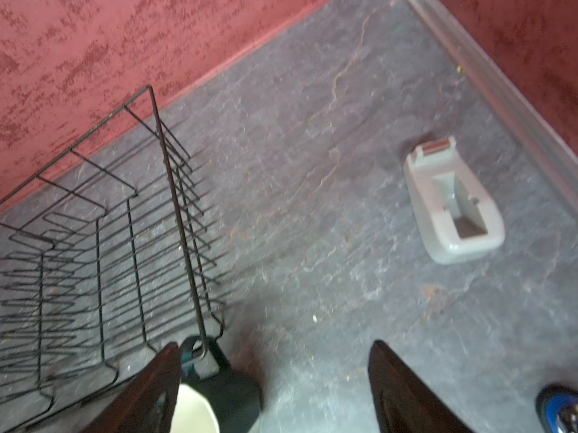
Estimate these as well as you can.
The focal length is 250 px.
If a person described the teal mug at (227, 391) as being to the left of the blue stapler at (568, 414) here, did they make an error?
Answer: No
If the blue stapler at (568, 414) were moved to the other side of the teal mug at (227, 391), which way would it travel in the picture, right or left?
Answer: Left
